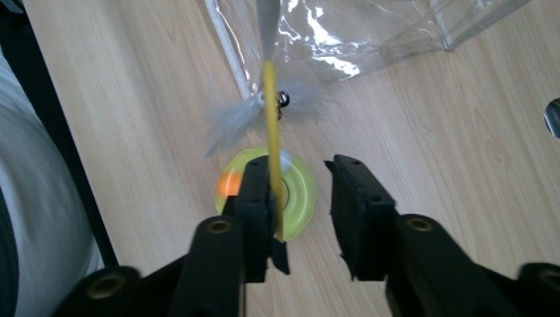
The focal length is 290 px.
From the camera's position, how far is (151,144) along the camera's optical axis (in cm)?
28.7

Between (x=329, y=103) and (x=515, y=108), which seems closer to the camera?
(x=329, y=103)

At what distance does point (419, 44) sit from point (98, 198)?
37.4cm

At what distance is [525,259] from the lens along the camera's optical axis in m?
0.318

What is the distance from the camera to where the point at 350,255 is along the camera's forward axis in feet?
0.271

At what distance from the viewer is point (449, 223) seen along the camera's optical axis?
313 mm

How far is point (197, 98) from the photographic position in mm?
295

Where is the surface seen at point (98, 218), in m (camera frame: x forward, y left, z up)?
(0.298, 0.189, -0.063)

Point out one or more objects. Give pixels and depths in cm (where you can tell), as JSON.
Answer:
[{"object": "orange ball", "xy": [227, 184]}, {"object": "small bell", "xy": [283, 99]}, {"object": "thin yellow rod", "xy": [271, 112]}, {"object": "pale feather", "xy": [230, 119], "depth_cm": 29.7}]

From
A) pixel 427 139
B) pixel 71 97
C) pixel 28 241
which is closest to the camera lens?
pixel 28 241

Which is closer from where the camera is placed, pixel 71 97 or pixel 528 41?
pixel 71 97

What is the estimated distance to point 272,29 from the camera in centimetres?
12.5

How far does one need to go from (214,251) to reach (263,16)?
97mm

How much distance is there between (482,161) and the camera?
32.1 centimetres

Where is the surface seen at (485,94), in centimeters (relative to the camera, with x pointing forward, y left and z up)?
(32.7, -23.6, 7.3)

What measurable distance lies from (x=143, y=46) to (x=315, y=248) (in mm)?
273

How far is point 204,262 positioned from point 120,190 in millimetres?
264

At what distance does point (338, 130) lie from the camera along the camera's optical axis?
1.010 feet
